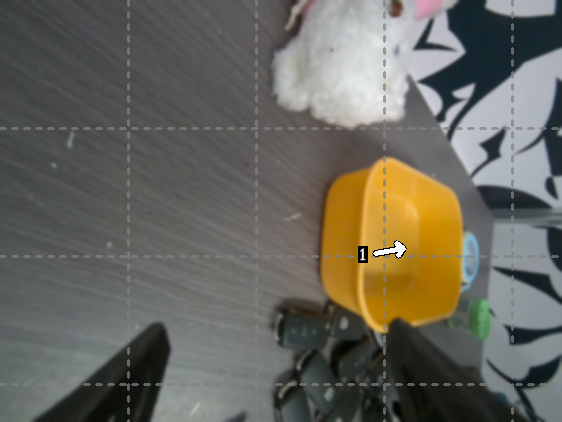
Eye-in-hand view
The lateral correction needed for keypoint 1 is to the right.
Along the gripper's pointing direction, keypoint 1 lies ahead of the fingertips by 23.5 centimetres.
